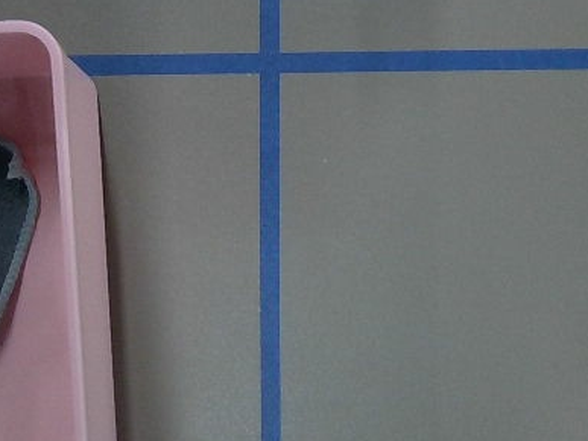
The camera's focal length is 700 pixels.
**Question:** Could you estimate how far point (25, 403) is from the camera? In inches, please. A rough figure will do.
**Answer:** 14

**Question:** What's the distance from my viewpoint to point (467, 271)? In inches, please. A rough figure will do.
**Answer:** 15

**Question:** Where along the depth axis is point (207, 350), counting from the camera? In inches, please. A rough figure will do.
**Answer:** 14

**Question:** how far away is point (17, 47) from the camera in this shot
In inches, please. A rough figure will do.
**Answer:** 11

**Question:** Say the depth of point (327, 245). In inches, please. A rough figure will do.
**Answer:** 14

**Question:** Need depth of point (20, 82) from the camera. In inches, please. A rough figure will do.
**Answer:** 13

